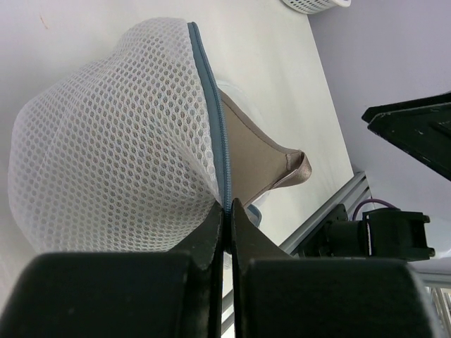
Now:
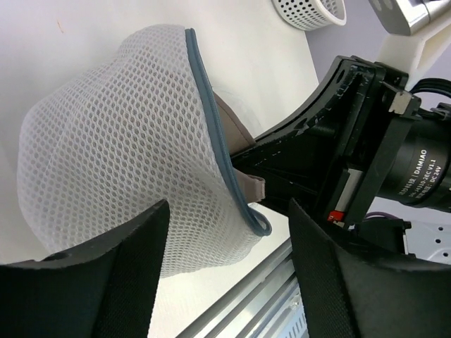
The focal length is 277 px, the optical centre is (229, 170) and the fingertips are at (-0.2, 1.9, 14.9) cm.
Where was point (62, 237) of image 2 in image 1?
[54, 241]
